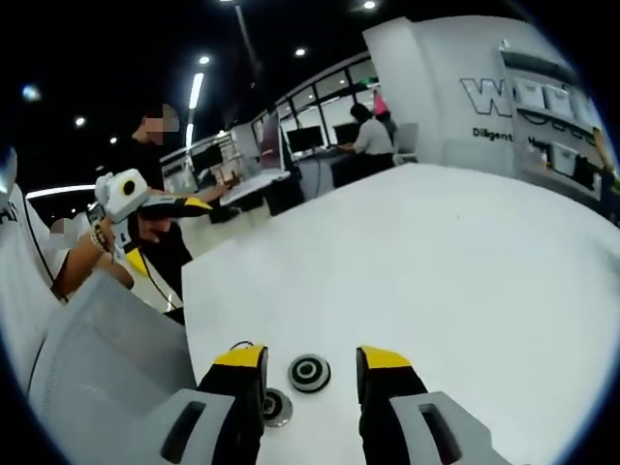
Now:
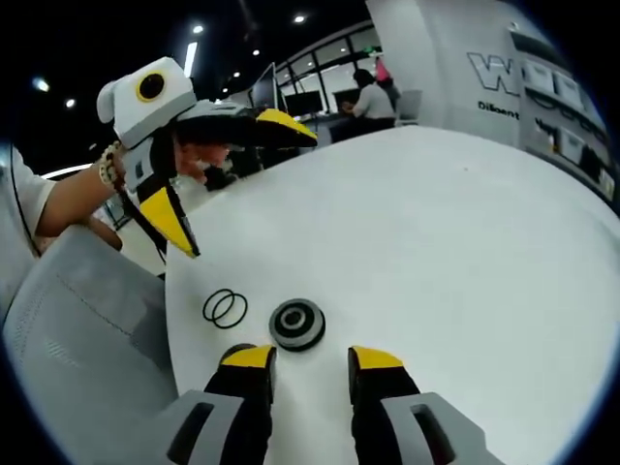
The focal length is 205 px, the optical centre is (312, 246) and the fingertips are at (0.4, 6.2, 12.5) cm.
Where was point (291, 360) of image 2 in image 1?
[304, 400]
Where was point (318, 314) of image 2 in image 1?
[325, 365]
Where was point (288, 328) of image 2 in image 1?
[302, 377]
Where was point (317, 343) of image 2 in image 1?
[325, 386]
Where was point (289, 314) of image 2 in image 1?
[303, 366]
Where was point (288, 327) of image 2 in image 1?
[302, 376]
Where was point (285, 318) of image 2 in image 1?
[300, 369]
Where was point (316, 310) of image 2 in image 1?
[323, 363]
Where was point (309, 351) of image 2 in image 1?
[320, 392]
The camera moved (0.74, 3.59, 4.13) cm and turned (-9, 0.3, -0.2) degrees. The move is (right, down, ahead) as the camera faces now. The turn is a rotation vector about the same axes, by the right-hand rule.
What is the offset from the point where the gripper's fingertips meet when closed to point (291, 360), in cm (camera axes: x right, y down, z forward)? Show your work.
Match in image 1: (304, 400)
Lens distortion: too large to triangulate
Depth ≈ 13.9 cm
Right of the camera ≈ -1.6 cm
Down from the camera ≈ 8.8 cm
From the fingertips = (right, down, depth) - fingertips = (-1.6, 8.8, 13.9) - (0.4, 6.2, 12.5) = (-2.0, 2.6, 1.4) cm
Between the fingers? no
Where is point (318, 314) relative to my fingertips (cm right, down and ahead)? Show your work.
Match in image 1: (325, 365)
Lens distortion: too large to triangulate
Depth ≈ 14.7 cm
Right of the camera ≈ 0.4 cm
Down from the camera ≈ 5.1 cm
From the fingertips = (right, down, depth) - fingertips = (0.4, 5.1, 14.7) - (0.4, 6.2, 12.5) = (0.0, -1.1, 2.2) cm
Between the fingers? no
